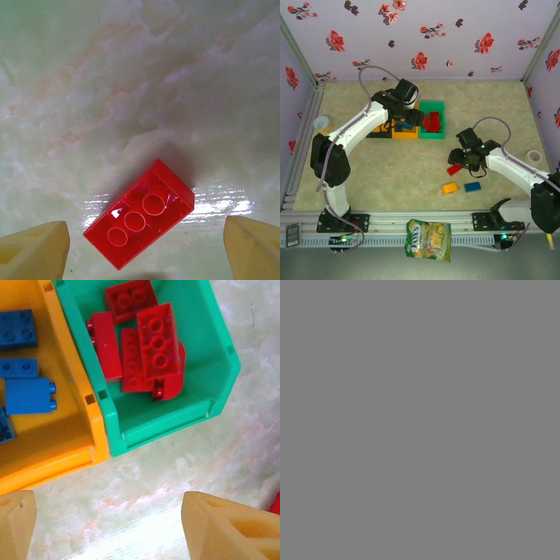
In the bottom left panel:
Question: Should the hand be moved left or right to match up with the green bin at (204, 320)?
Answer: right

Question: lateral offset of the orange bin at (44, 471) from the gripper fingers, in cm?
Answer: left 5.6 centimetres

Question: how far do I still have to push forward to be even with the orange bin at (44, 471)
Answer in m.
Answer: 0.087 metres

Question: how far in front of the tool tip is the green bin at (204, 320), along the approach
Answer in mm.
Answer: 149 millimetres

